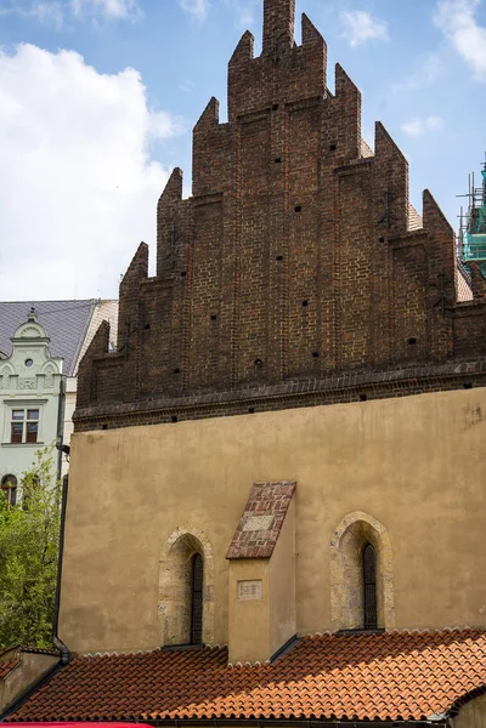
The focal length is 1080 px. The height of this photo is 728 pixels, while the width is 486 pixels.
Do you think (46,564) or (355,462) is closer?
(355,462)

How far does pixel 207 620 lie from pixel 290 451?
3.29 metres

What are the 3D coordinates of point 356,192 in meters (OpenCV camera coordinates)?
(2.09, -3.16, 19.75)

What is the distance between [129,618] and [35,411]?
18124 millimetres

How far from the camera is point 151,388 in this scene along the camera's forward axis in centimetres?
2067

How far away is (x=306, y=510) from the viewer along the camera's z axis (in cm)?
1845

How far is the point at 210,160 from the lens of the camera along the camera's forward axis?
2147 centimetres

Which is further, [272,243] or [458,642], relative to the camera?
[272,243]

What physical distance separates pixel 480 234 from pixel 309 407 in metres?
20.4

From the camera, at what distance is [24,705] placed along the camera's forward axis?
58.7 ft

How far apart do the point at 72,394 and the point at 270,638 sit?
67.1ft

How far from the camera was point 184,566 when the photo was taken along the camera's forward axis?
1958 cm

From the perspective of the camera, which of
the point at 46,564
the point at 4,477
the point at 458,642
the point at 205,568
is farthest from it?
the point at 4,477

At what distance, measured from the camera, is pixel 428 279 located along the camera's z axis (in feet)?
61.0

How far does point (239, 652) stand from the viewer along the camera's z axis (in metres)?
17.4

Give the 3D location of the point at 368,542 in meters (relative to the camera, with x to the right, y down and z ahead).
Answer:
(2.13, 3.04, 18.25)

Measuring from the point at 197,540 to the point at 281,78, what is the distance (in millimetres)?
9127

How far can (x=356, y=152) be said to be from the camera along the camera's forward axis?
20.0m

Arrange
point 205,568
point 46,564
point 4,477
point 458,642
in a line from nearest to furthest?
1. point 458,642
2. point 205,568
3. point 46,564
4. point 4,477

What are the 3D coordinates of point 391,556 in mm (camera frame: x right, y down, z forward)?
(2433, 3149, 17578)

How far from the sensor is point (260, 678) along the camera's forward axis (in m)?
16.7

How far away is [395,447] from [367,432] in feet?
1.86
